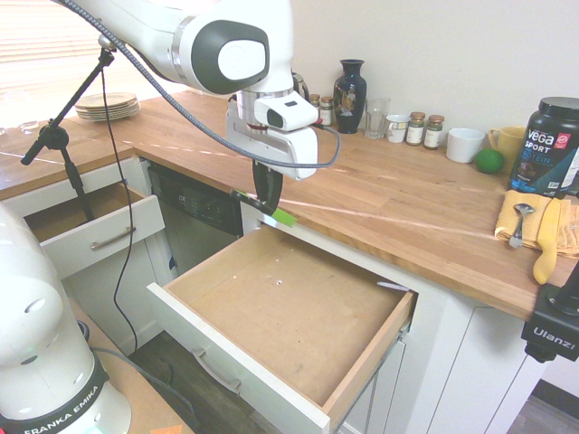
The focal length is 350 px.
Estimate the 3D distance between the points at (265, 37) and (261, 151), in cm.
18.2
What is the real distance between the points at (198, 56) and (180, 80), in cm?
8.1
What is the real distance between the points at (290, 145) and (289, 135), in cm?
1.8
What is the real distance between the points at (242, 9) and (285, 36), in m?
0.07
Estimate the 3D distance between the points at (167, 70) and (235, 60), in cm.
11.1
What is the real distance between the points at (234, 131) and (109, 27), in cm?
24.0
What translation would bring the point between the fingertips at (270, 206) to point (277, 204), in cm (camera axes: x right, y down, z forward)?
1.4, -0.3, -0.9
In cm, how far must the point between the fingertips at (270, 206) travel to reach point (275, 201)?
2.4
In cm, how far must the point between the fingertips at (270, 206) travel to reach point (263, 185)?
4.6
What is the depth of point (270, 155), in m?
0.57
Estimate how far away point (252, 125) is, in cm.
55.4
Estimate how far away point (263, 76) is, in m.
0.47
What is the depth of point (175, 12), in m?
0.47
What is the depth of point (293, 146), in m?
0.51
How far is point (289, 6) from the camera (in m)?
0.48
